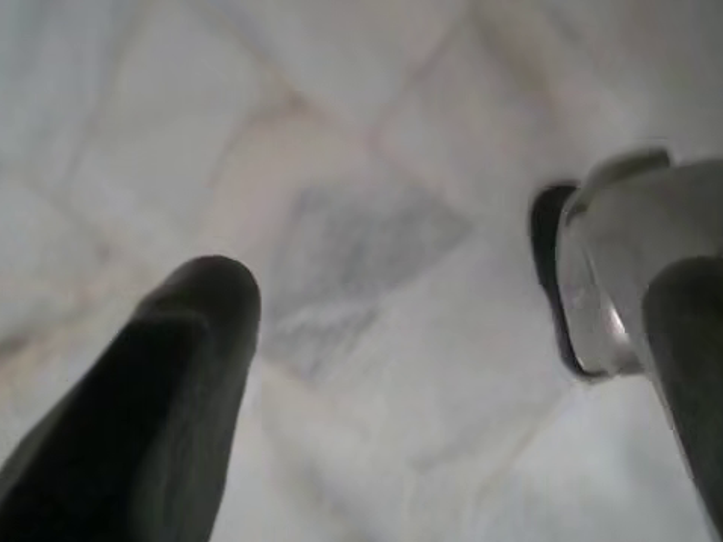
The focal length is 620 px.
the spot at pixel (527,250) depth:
572 millimetres
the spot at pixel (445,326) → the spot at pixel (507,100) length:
222 millimetres
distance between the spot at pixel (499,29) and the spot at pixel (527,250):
206 millimetres
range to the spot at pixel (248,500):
663 millimetres
